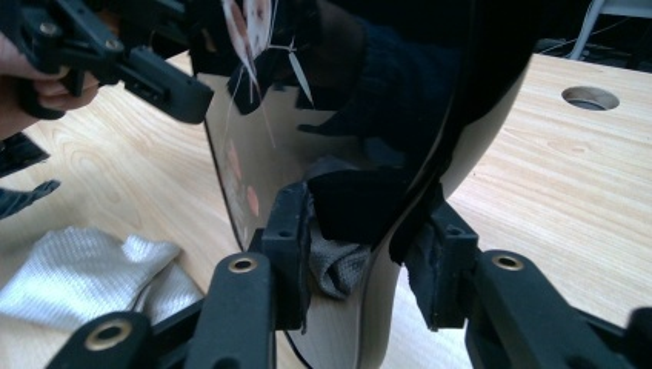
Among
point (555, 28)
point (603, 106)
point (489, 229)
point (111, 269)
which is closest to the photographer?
point (111, 269)

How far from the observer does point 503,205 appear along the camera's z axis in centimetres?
25.2

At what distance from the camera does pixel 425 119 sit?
0.202ft

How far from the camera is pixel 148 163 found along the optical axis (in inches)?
13.23

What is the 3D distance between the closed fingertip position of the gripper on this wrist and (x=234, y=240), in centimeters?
16.5

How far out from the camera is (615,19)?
1.524 m

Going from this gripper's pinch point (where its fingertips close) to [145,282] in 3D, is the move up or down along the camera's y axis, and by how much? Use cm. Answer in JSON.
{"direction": "down", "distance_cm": 5.1}

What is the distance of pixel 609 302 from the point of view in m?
0.193

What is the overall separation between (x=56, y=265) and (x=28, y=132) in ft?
0.978

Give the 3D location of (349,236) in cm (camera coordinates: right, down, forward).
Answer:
(0.7, 1.3, 8.8)

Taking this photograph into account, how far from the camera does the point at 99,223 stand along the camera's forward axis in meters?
0.282

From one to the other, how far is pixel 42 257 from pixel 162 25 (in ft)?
0.551

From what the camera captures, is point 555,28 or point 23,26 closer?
point 23,26

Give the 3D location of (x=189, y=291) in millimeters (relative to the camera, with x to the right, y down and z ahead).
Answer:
(-88, 70, 218)

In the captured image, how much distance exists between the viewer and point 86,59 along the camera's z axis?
15.4 centimetres

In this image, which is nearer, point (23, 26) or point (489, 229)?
point (23, 26)

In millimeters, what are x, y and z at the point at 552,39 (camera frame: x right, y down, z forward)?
(1224, -785, 1774)

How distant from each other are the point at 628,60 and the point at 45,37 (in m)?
2.130

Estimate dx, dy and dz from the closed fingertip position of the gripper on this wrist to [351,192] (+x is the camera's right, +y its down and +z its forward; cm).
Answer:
(-0.2, -0.6, -2.7)

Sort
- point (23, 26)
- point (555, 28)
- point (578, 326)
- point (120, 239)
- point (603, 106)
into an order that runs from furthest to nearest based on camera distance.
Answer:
point (555, 28)
point (603, 106)
point (120, 239)
point (23, 26)
point (578, 326)

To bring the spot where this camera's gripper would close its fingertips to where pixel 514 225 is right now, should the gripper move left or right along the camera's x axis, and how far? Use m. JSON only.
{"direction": "right", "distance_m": 0.127}

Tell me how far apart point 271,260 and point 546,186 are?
26.5cm

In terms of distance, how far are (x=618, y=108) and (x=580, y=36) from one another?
5.418ft

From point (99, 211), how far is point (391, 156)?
308 mm

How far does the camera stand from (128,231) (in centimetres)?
27.2

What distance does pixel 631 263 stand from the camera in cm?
20.9

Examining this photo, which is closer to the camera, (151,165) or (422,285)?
(422,285)
